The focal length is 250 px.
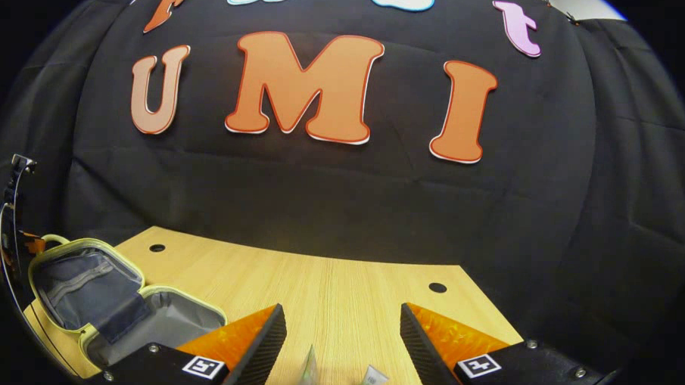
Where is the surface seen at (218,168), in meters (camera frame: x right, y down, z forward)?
(-0.328, -0.075, 0.581)

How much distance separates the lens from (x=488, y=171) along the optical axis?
555 millimetres

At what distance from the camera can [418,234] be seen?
637 millimetres

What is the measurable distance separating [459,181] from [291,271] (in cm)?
50.9

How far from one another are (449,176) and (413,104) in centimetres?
22.2

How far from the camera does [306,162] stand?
57.0 centimetres

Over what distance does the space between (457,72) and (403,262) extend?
61.2cm

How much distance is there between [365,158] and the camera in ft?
1.841

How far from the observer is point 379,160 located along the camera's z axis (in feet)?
1.842

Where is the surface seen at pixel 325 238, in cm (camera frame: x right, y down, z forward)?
(-4.8, 14.3, 65.3)

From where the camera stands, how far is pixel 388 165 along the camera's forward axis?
0.565m

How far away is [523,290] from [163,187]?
1390mm

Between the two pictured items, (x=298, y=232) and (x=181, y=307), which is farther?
(x=298, y=232)

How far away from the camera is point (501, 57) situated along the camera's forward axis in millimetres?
441

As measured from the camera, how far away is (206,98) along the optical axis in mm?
507

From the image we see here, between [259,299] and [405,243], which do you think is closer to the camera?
[259,299]

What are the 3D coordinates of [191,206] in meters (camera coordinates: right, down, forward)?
(-0.455, 0.045, 0.631)

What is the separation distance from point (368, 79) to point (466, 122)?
10.24 inches

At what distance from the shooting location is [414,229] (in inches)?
24.88

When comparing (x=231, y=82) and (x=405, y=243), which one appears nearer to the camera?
(x=231, y=82)

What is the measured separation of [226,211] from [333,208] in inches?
12.04
